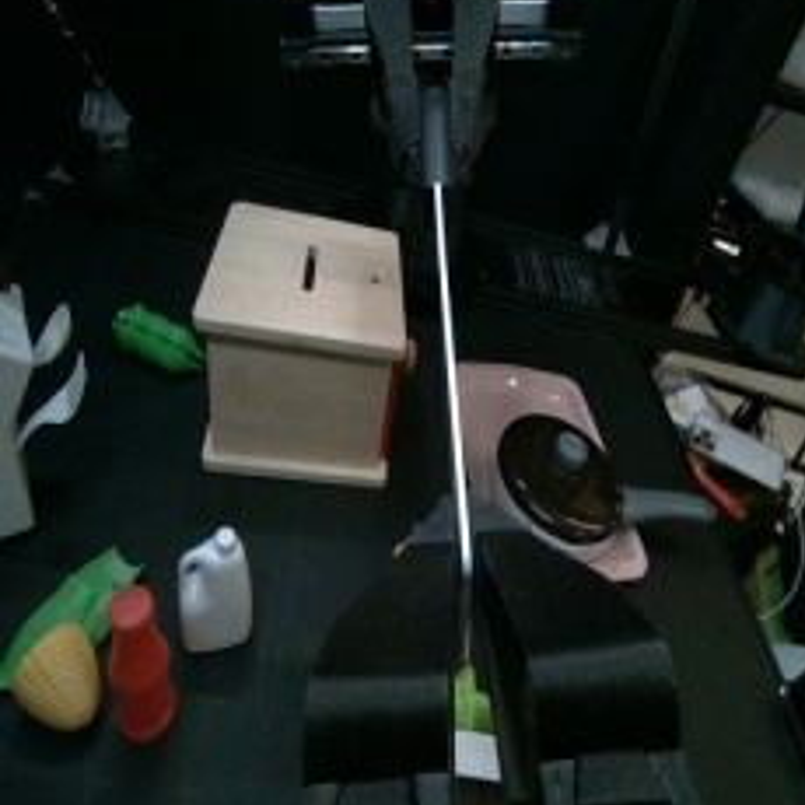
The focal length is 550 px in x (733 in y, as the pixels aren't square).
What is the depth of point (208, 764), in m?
0.29
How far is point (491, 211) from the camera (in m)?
0.77
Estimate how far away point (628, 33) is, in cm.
66.6
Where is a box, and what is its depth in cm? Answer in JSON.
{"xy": [299, 320], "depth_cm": 37.3}
